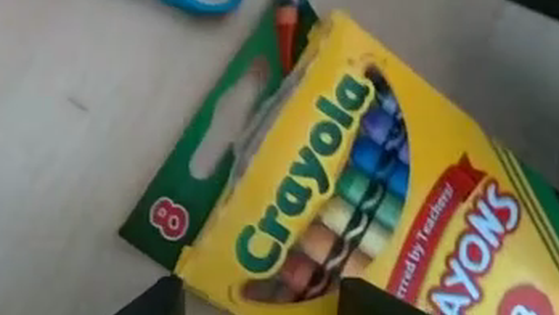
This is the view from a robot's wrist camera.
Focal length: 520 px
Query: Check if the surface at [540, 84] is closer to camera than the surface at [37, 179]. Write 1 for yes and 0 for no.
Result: 0
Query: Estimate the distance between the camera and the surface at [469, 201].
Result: 12.9 centimeters
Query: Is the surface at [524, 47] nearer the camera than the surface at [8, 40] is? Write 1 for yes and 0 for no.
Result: 0
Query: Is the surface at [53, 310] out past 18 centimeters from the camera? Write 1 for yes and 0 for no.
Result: 0
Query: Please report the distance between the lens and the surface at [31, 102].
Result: 10.1 centimeters
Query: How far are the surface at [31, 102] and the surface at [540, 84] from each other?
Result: 14.0 centimeters
